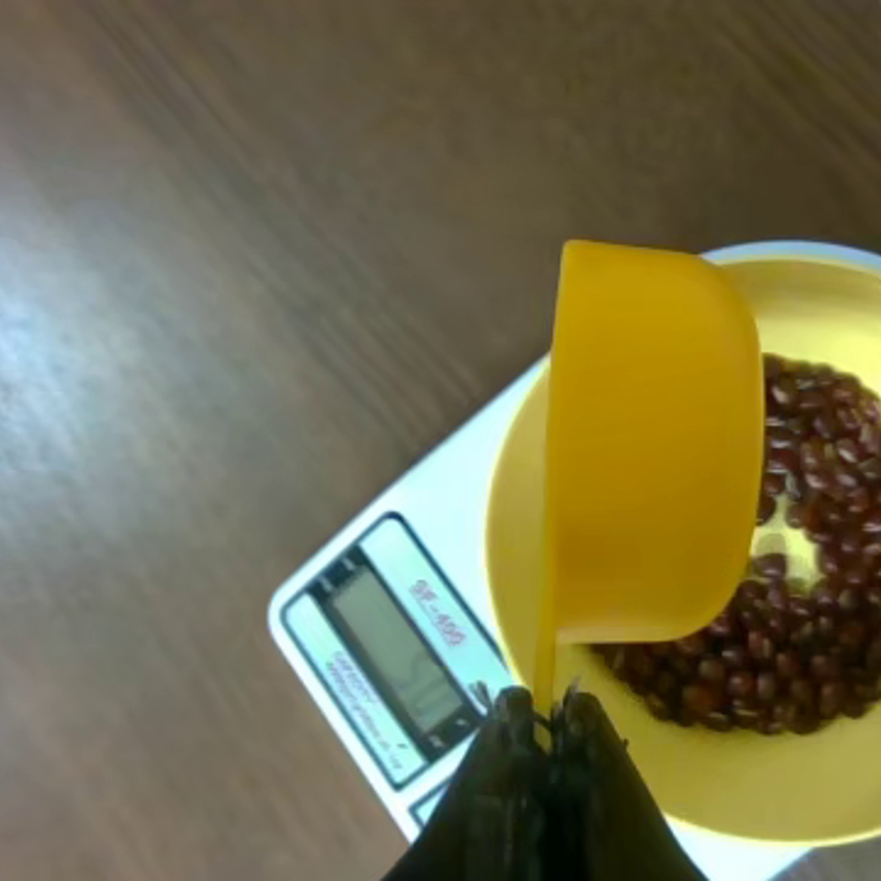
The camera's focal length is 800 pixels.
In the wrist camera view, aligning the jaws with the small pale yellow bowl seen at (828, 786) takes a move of 5.6 cm to the right and 6.3 cm down.
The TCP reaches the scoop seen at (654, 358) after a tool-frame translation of 1.3 cm to the right, 3.7 cm up and 2.8 cm forward.
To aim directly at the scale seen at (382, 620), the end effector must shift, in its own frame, down.
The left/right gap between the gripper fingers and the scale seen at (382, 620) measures 5.5 cm to the left.
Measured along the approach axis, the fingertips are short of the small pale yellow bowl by 4.9 cm.
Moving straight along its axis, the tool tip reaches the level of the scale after 12.6 cm.
